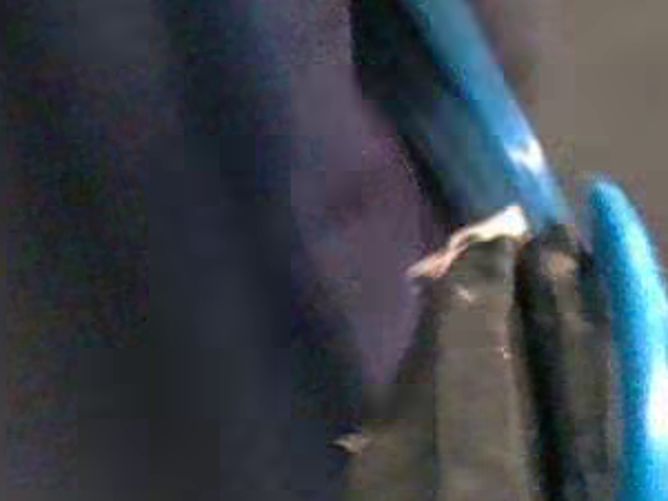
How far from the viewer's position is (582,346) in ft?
0.252

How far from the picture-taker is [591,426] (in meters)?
0.071

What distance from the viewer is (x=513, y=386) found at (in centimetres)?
7.5

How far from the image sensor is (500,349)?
77 mm
